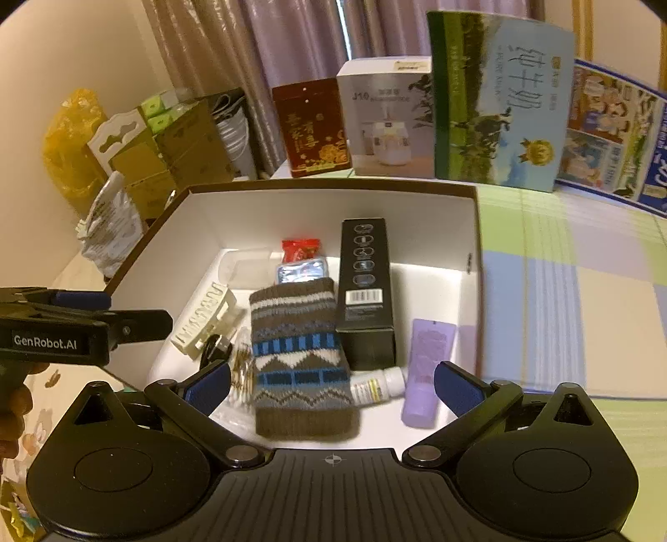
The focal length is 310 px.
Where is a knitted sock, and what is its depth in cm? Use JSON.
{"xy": [302, 397], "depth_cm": 24.7}
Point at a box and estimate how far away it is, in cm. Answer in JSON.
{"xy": [385, 94], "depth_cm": 37.4}
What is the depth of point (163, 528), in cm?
3.3
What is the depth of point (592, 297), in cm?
28.0
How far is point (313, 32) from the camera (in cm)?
100.9
